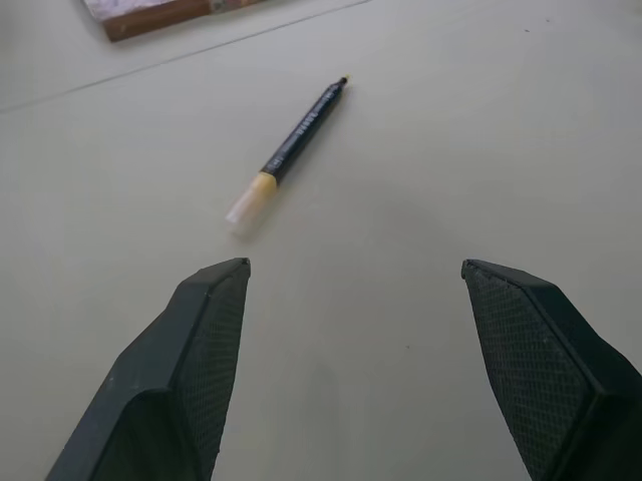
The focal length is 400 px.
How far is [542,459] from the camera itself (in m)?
0.066

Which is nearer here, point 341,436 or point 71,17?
point 341,436

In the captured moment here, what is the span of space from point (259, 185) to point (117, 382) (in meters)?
0.159

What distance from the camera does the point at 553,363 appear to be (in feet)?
0.212

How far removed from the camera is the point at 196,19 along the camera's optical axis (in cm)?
31.0

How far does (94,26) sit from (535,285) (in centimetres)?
36.5

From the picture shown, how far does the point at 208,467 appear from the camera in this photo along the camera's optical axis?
6.8 cm

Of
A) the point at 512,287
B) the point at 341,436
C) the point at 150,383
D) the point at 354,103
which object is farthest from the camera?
the point at 354,103

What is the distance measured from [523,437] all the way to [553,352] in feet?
0.063

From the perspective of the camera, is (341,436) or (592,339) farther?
(341,436)

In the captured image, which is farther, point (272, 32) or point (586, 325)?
point (272, 32)

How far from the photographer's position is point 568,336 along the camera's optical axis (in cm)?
6.4

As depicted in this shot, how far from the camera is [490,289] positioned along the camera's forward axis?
8.8 centimetres

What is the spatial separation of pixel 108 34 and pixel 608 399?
1.172 ft

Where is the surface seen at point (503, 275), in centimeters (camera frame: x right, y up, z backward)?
(3.9, -0.7, -8.3)

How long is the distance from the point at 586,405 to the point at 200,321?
0.201 feet

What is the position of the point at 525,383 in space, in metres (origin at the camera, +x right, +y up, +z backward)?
(0.038, -0.026, -0.072)

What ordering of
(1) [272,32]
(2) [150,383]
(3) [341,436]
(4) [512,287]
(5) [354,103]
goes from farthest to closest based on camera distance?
(1) [272,32]
(5) [354,103]
(3) [341,436]
(4) [512,287]
(2) [150,383]

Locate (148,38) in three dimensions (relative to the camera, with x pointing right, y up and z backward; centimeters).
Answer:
(-13.0, 15.4, -29.6)

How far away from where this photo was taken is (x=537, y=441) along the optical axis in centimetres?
6.8

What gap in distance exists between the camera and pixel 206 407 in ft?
0.219

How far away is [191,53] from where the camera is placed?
287mm
